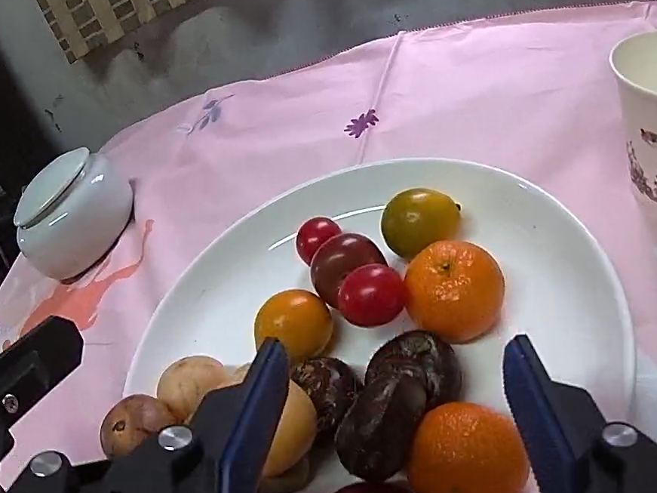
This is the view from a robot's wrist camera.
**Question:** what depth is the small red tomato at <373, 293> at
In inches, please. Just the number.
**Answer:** 7.5

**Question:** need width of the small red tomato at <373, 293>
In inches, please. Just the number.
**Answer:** 1.1

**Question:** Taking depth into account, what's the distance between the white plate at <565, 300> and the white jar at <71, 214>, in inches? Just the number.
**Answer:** 15.9

